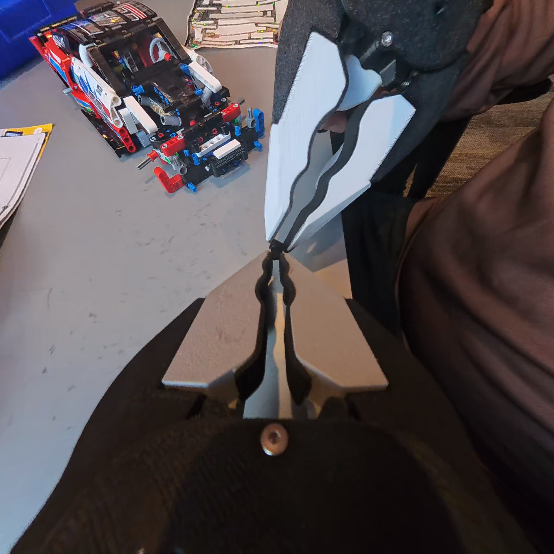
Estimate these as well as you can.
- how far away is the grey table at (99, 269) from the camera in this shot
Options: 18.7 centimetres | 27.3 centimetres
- 18.7 centimetres
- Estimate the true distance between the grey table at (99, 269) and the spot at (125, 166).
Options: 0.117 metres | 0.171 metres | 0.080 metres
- 0.117 metres
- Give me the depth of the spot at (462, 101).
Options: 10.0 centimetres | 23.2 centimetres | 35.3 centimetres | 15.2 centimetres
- 23.2 centimetres
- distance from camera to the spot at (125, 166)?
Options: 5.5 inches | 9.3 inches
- 9.3 inches
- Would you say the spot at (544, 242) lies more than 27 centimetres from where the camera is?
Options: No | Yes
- No
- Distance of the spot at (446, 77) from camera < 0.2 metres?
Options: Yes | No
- Yes
